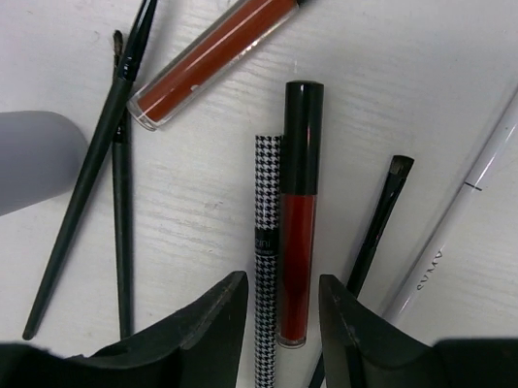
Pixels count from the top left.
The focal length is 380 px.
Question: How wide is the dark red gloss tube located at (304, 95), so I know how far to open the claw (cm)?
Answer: 1.2 cm.

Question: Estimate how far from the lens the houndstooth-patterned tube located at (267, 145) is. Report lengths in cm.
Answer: 13.2 cm.

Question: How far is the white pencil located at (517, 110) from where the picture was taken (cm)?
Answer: 13.6 cm.

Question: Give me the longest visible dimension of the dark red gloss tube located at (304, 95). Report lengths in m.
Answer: 0.103 m.

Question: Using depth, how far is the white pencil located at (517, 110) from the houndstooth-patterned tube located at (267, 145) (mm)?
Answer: 91 mm.

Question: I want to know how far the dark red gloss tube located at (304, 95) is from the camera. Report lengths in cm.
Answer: 12.4 cm.

